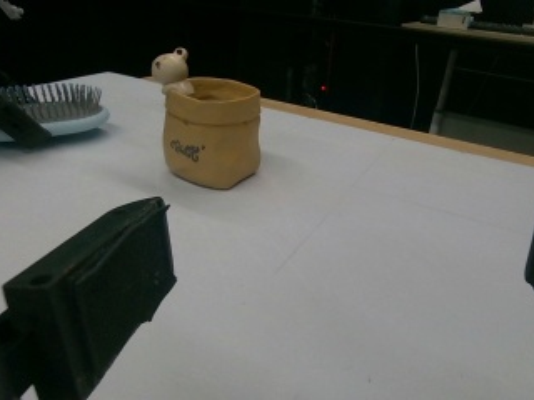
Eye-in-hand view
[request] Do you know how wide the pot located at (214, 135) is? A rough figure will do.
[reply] 8cm
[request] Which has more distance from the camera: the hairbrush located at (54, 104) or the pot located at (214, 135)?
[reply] The hairbrush
